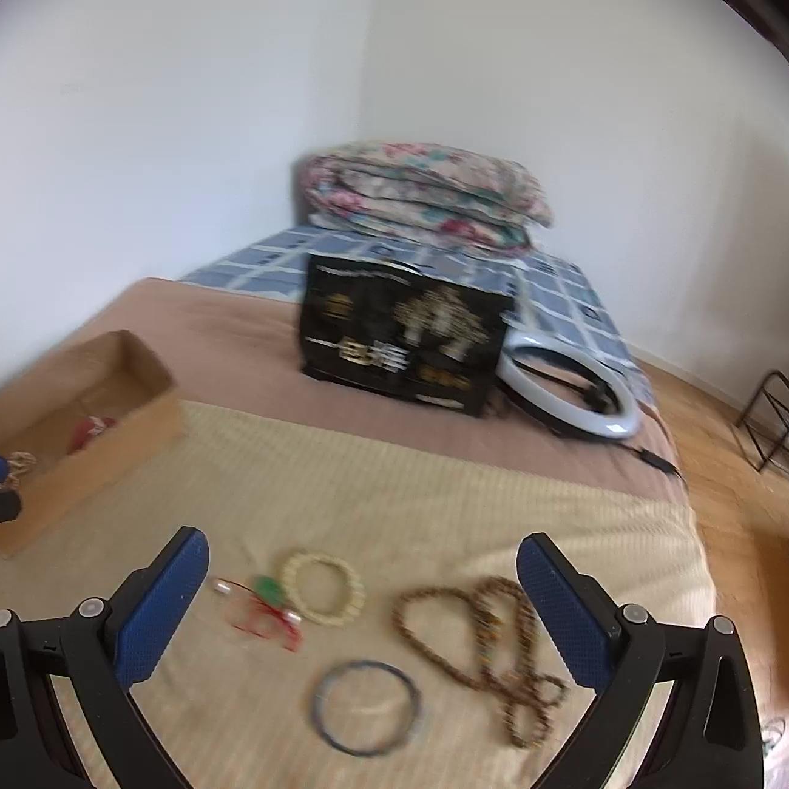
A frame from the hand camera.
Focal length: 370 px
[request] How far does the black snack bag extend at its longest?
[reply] 8.8 inches
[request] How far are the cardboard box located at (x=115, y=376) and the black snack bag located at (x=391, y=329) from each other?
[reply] 13.7 inches
